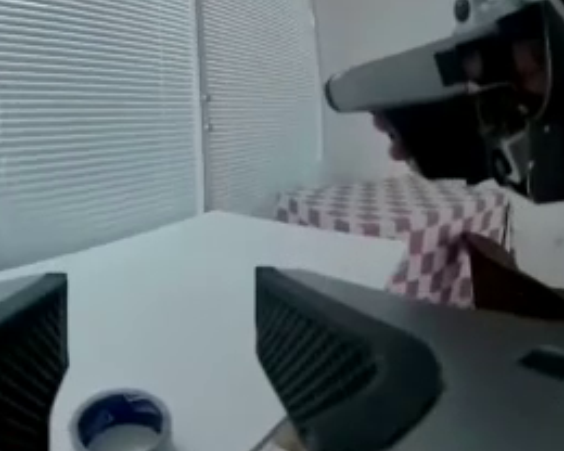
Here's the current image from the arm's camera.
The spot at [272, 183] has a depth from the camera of 1.47 m.
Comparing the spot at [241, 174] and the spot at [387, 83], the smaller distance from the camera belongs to the spot at [387, 83].
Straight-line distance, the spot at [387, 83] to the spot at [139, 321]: 0.50 m.
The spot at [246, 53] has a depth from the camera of 1.16 m.
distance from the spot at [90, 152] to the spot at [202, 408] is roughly 0.62 m
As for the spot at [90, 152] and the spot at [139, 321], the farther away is the spot at [90, 152].
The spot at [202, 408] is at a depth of 0.37 m.
